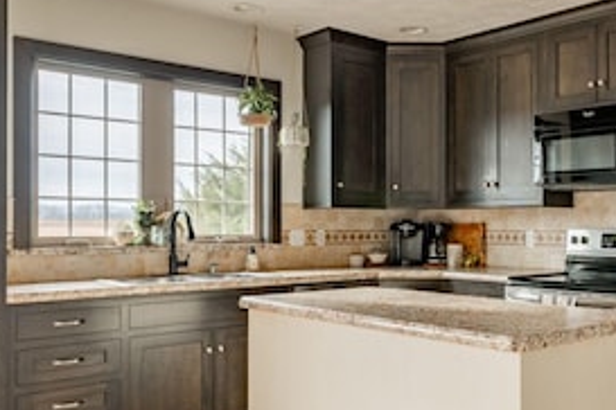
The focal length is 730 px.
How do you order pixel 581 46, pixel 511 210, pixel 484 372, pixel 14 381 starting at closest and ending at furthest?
pixel 484 372 → pixel 14 381 → pixel 581 46 → pixel 511 210

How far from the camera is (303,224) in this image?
504 centimetres

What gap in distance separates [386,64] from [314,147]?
0.77 m

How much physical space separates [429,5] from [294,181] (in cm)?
151

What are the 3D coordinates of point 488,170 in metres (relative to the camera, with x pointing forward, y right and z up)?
(4.64, 1.18, 0.23)

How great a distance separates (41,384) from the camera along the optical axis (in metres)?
3.50

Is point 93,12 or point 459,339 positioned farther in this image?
point 93,12

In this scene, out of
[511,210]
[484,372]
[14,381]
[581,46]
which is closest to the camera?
[484,372]

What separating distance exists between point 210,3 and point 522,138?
6.51ft

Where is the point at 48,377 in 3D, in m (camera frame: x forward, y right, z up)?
(3.51, -1.12, -0.77)

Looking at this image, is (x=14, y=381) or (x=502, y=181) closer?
(x=14, y=381)

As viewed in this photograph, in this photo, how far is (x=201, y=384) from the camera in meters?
3.94

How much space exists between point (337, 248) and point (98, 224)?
1591 mm

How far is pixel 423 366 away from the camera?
2125 mm

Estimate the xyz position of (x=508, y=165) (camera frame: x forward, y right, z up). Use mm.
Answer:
(4500, 1275, 254)

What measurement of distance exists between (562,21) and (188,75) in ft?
7.36

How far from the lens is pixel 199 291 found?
3.92 meters

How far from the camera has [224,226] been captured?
4.80 metres

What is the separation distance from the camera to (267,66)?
4.91 meters

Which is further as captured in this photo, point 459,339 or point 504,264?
point 504,264

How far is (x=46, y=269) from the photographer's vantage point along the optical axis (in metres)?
4.14

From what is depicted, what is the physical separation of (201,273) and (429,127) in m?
1.77

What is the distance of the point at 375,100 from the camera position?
5.01 meters
